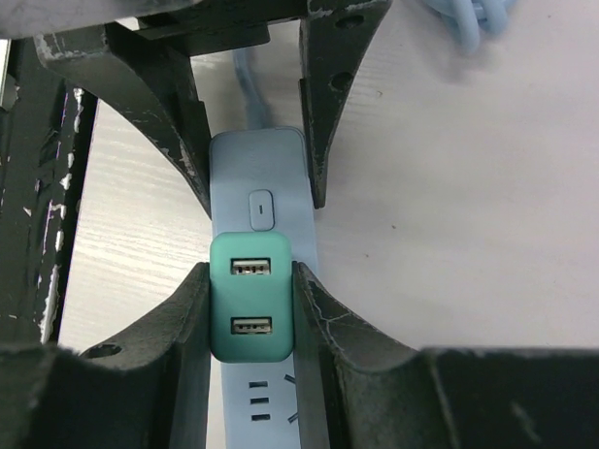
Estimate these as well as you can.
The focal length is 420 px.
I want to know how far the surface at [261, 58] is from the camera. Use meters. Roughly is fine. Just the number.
0.22
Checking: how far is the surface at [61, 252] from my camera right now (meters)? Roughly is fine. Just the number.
0.23
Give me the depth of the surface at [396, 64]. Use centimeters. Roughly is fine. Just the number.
22
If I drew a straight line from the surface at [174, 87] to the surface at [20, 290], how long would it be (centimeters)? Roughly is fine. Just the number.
16
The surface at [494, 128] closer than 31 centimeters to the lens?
Yes
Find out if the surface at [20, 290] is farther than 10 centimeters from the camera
Yes
